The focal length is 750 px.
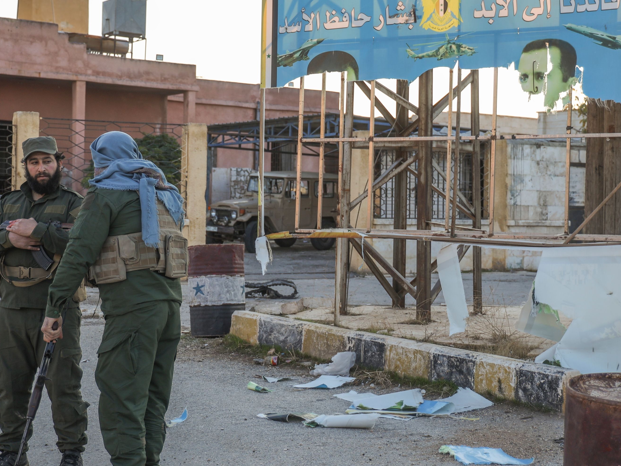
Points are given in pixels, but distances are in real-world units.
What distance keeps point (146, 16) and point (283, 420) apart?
20588mm

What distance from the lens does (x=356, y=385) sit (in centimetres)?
545

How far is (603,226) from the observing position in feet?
18.8

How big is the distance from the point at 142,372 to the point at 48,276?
872 mm

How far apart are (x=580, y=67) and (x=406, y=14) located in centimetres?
139

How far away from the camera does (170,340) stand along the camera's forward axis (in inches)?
133

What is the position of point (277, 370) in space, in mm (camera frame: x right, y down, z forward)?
(-263, 1084, 5954)

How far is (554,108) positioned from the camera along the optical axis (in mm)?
5517

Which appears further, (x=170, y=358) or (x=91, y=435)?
(x=91, y=435)

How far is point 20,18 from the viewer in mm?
22184

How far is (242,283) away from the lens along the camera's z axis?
24.1 feet

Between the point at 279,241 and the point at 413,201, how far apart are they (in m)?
5.26

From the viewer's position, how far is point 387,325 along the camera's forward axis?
20.3 ft

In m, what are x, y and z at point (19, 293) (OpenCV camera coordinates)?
(-1.41, 0.29, 3.70)

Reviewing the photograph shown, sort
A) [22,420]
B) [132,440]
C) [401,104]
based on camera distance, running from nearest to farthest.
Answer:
[132,440], [22,420], [401,104]

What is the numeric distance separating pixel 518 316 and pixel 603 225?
3.78 feet

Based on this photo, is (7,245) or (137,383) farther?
(7,245)

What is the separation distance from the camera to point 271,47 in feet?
20.8

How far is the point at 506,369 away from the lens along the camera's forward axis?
4896 mm

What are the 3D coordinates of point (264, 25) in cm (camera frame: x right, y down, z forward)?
(-39, -175, 636)

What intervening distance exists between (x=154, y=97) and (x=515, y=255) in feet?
38.4

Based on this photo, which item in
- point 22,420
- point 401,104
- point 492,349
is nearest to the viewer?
point 22,420
